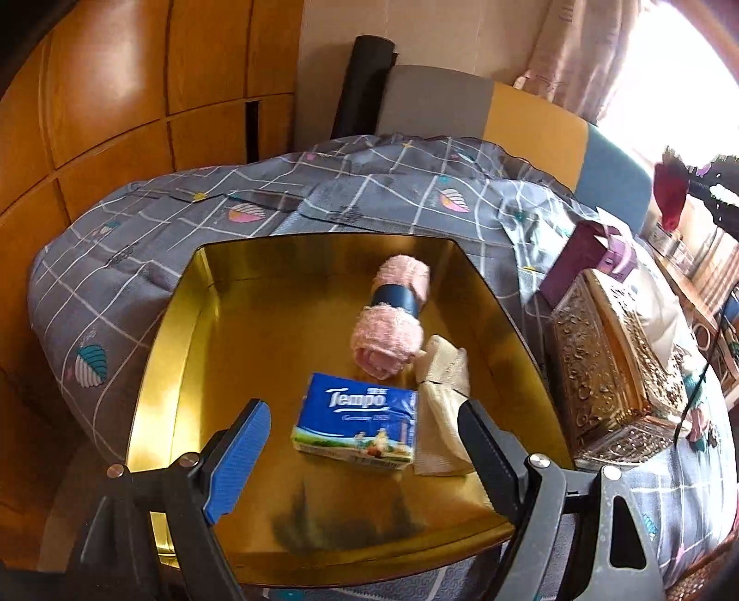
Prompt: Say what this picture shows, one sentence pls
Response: A gripper camera view of a gold tray on a bed, holding a rolled pink towel, a blue Tempo pack and a rolled cream cloth.

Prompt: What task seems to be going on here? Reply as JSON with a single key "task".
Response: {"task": "handling or sorting small items in a tray with a gripper"}

Prompt: Depth of pixel (288, 560) from the viewer, in centimeters? Return JSON.
Response: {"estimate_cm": 12.8}

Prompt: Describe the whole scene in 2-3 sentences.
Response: A shiny gold tray sits on a bed with a grey-blue checked cover, and it has a few small items inside, including a pink rolled towel and a blue Tempo pack. An ornate metallic tissue box stands to the right, with a bright window and curtain behind. Wood panelling is on the left, and black gripper fingers are visible at the bottom.

Prompt: depth from camera for the gold tray near (153, 370)
Answer in centimeters. Return JSON.
Response: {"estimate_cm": 15.8}

Prompt: camera to the headboard near (531, 120) distance pls
Answer in centimeters. Return JSON.
Response: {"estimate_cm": 66.2}

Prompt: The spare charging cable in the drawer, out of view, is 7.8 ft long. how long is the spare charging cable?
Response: 7.8 ft

